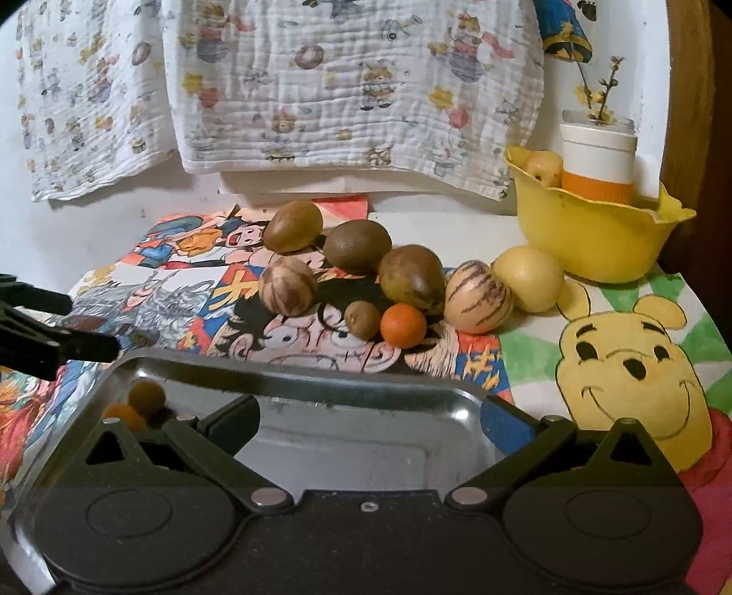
width across the striped pale melon at (479,300)	47 millimetres
camera-nearest of the brown fruit at (296,224) and the striped pale melon at (479,300)	The striped pale melon
farther object (the yellow bowl | the apple)	The apple
